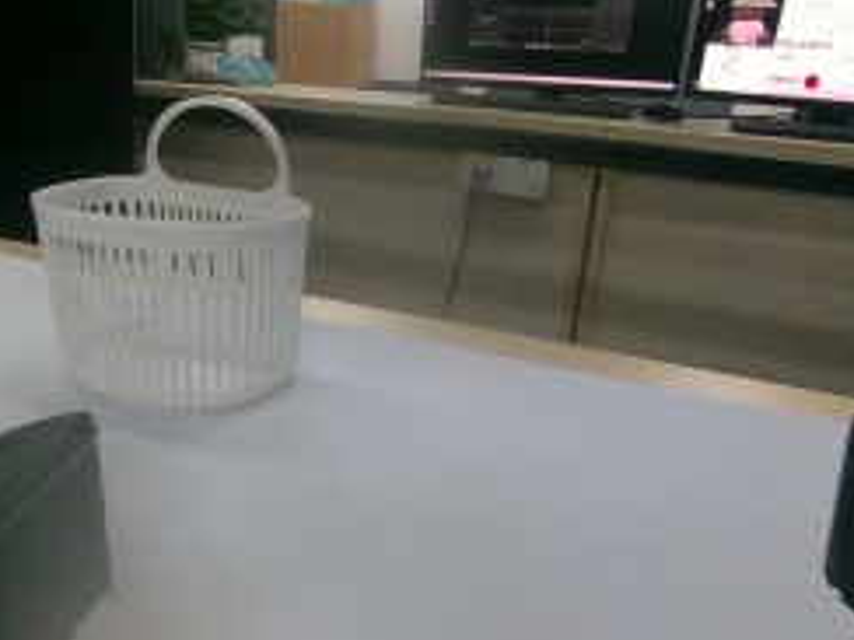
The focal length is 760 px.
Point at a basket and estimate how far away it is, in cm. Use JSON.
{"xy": [173, 281], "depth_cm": 34.0}
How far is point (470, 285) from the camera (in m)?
1.628
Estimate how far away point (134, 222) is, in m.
0.328
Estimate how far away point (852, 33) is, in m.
1.479
